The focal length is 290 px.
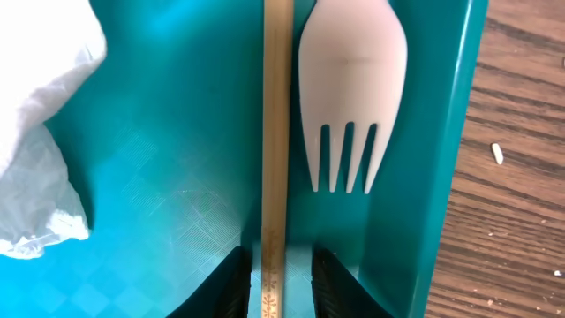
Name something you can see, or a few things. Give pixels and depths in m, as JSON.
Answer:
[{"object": "teal tray", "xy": [159, 105], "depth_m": 0.082}, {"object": "thin wooden stick", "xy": [277, 132], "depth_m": 0.078}, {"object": "cream fork", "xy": [354, 79], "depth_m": 0.068}]

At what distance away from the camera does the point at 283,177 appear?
0.270 ft

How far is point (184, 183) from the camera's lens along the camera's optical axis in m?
0.091

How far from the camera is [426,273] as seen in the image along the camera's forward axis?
0.079 metres

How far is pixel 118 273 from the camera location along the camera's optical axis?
104mm

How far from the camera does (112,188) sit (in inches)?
3.69

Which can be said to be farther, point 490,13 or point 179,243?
point 179,243

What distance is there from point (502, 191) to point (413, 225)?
33mm

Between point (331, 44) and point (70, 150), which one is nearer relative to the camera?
point (331, 44)

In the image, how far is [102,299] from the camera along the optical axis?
108 millimetres

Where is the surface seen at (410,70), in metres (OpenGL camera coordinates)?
(0.034, 0.023, -0.075)

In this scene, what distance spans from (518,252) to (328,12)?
0.315ft

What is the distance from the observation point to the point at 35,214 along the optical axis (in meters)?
0.077

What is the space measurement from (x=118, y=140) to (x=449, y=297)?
4.80 inches

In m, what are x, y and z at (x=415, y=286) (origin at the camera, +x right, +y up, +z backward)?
(0.038, -0.036, -0.080)

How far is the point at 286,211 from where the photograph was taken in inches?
3.55

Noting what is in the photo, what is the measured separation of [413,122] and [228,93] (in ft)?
0.166
